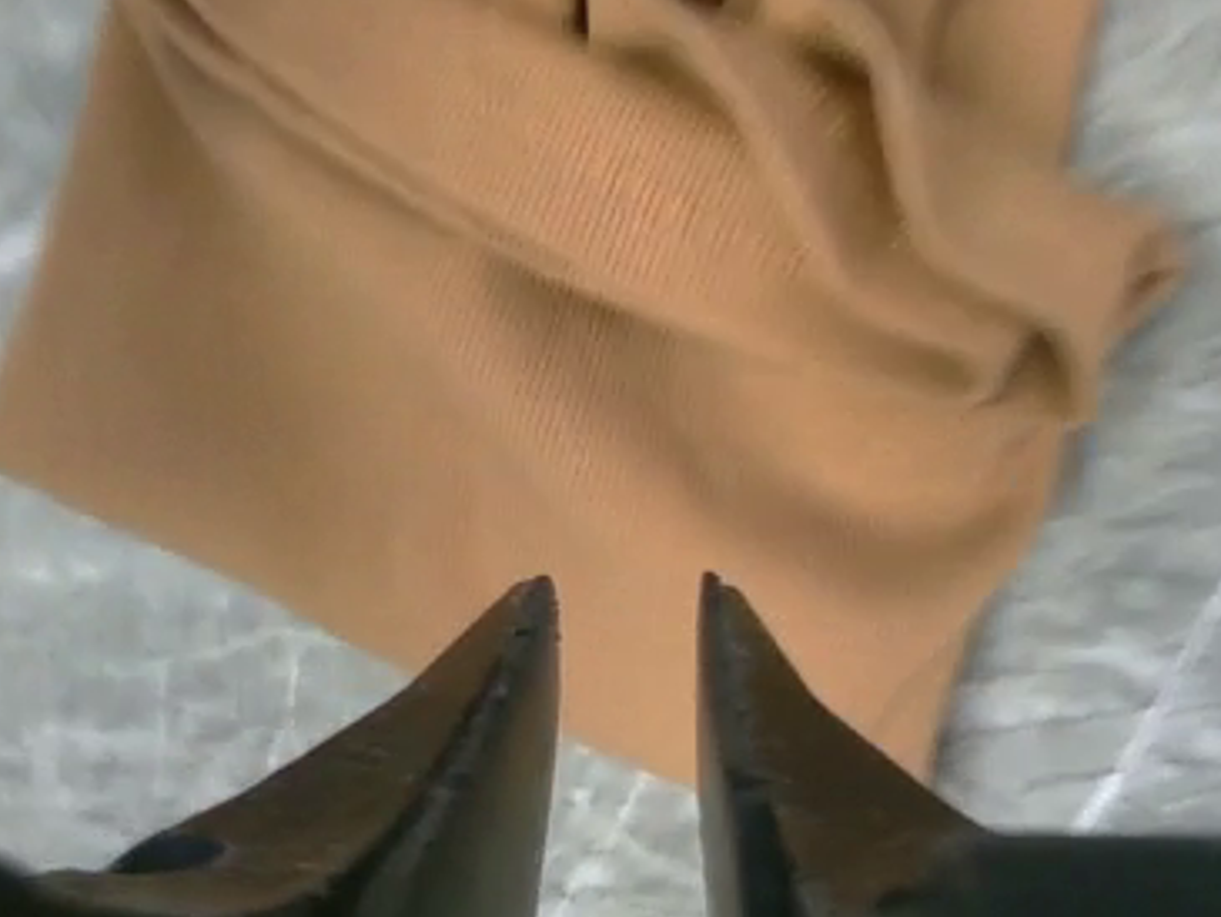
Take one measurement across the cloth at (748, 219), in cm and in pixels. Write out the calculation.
Actual size ≈ 19.5 cm
Edges: (55, 219), (1152, 219)
Size in the image = 1152 - 55 = 1097 px
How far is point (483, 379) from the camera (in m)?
0.227
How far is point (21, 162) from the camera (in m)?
0.273
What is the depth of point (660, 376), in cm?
22.6
